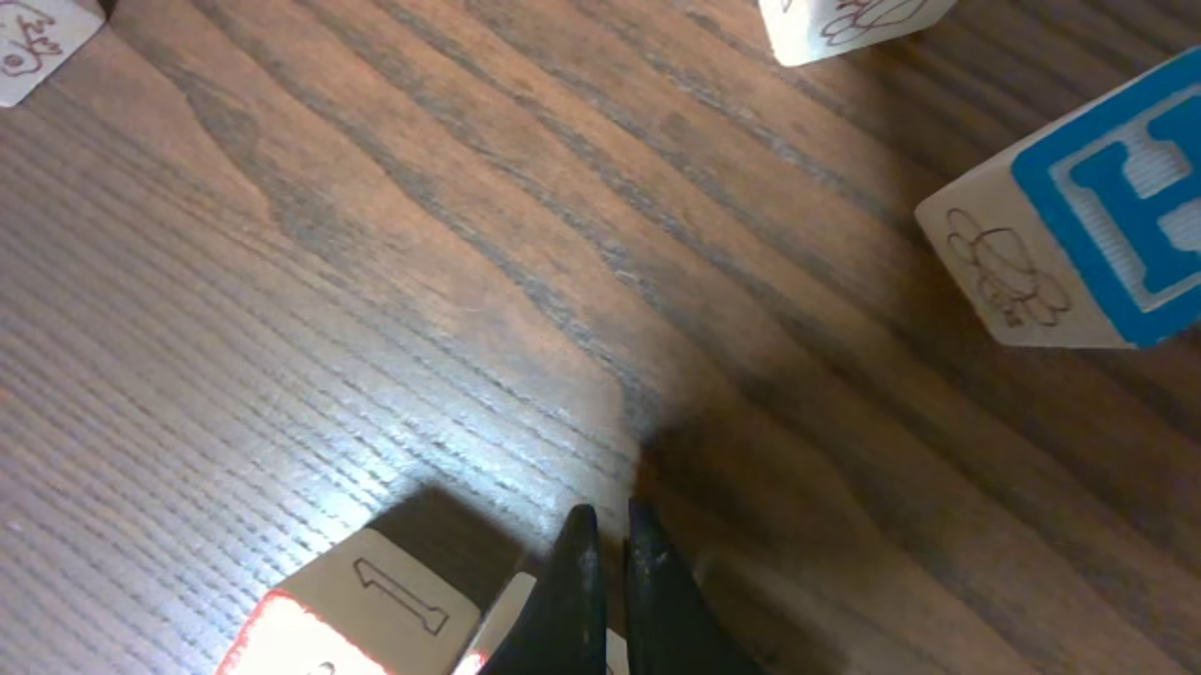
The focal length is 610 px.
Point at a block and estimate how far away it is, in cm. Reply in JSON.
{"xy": [1064, 225], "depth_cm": 7.9}
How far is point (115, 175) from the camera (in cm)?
12.6
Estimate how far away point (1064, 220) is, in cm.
7.9
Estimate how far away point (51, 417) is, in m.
0.126
